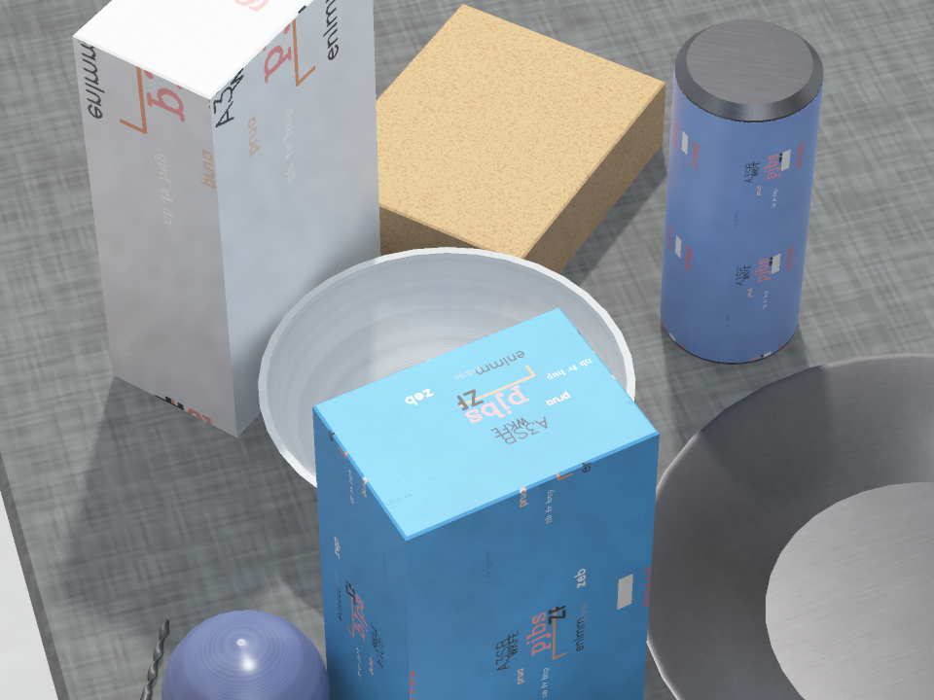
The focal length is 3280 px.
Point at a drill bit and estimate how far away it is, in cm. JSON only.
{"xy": [157, 657], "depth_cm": 114.6}
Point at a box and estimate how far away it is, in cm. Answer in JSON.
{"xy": [224, 181], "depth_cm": 112.7}
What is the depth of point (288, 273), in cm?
120.0
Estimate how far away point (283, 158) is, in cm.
115.9
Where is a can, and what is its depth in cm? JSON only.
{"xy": [738, 190], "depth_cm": 117.3}
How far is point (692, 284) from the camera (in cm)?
121.7
